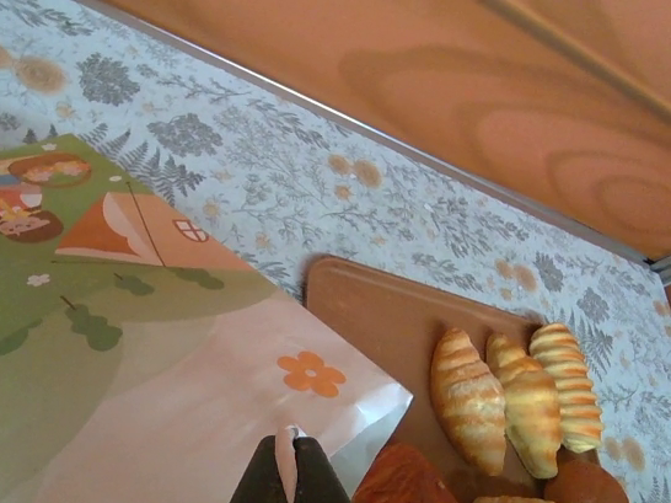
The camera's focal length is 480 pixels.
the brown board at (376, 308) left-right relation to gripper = right
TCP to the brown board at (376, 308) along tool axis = 0.364 m
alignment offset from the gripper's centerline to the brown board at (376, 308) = right by 0.095 m; down by 0.159 m
